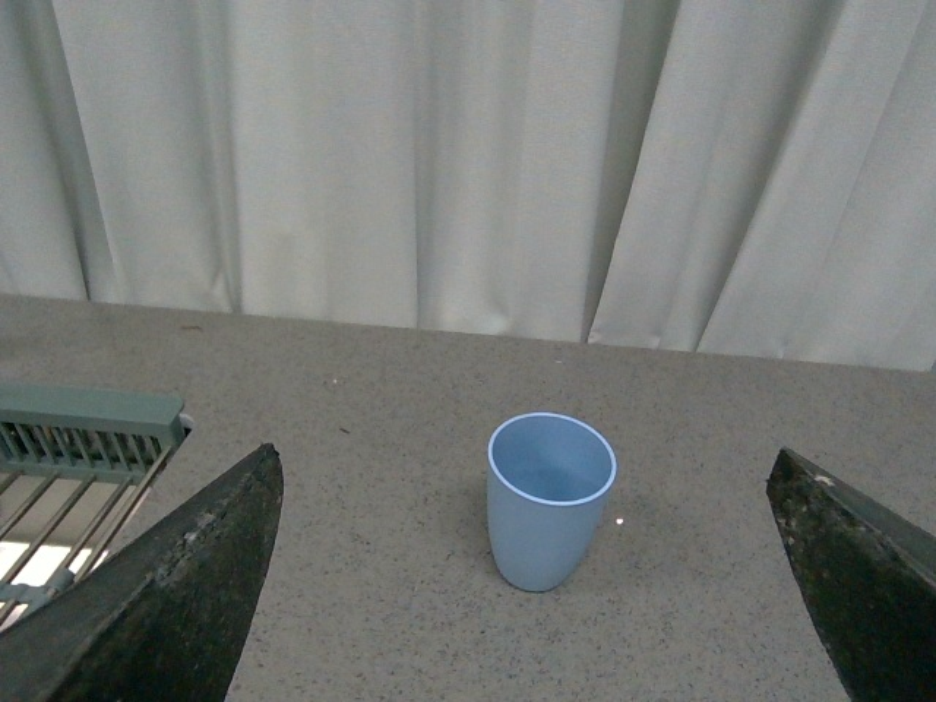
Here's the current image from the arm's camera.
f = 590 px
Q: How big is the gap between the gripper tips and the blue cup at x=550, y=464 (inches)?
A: 12.4in
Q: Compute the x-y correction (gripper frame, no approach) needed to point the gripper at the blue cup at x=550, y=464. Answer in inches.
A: right by 2.0in and down by 7.8in
